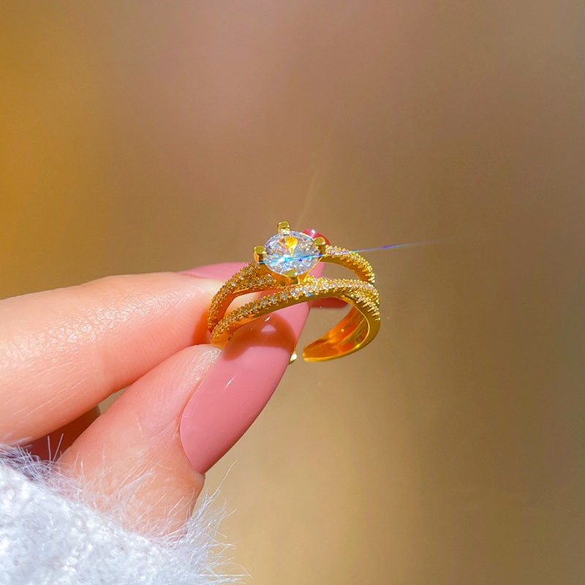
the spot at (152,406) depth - 10.2 centimetres
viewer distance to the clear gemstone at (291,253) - 10.5 centimetres
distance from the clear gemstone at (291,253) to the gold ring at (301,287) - 0.5 centimetres
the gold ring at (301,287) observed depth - 10.4 centimetres
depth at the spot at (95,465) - 9.9 centimetres
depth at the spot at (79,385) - 10.4 centimetres
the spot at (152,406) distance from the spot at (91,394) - 0.9 centimetres
